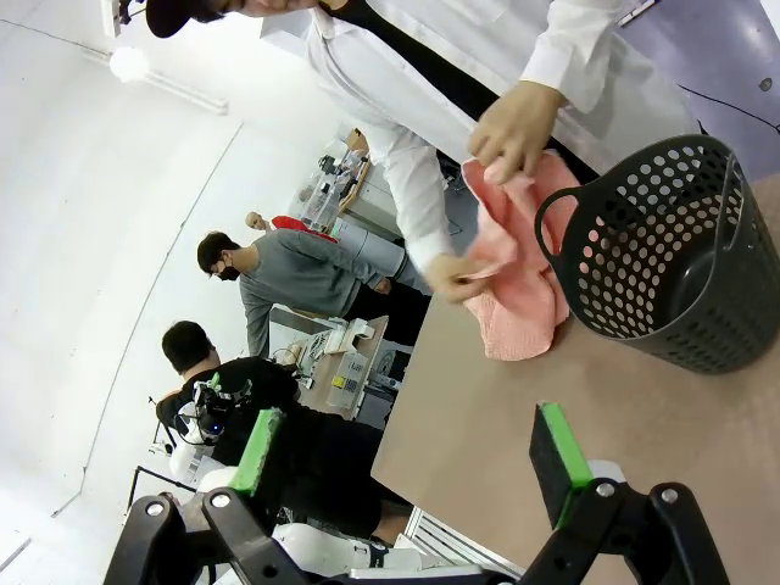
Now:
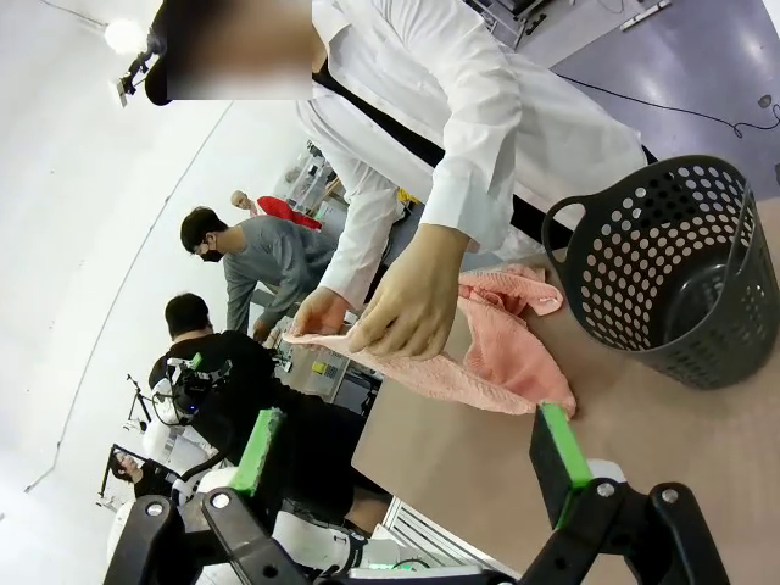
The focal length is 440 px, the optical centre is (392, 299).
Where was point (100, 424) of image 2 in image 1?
[125, 447]
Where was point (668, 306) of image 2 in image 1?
[672, 295]
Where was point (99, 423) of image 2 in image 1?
[124, 446]
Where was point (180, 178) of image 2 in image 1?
[195, 202]
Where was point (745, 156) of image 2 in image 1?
[750, 142]
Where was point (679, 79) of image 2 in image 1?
[680, 71]
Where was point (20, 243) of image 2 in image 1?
[38, 272]
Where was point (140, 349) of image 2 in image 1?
[163, 372]
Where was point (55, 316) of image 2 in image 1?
[76, 343]
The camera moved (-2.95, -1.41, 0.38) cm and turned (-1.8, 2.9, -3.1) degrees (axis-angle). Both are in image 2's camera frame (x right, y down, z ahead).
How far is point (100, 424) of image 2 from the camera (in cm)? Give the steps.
Match in image 1: (125, 447)
Lens distortion: too large to triangulate
Estimated depth: about 378.5 cm
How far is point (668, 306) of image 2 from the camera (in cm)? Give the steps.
Match in image 1: (672, 295)
Lens distortion: too large to triangulate
Estimated depth: about 53.5 cm
